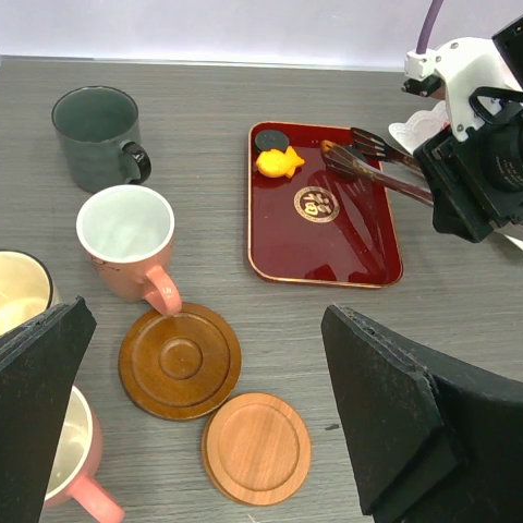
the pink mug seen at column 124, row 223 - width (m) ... 0.06
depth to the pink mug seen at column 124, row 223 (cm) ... 40
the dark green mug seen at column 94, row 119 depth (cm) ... 49
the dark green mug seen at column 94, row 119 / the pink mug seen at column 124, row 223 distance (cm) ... 16
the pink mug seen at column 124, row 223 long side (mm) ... 109
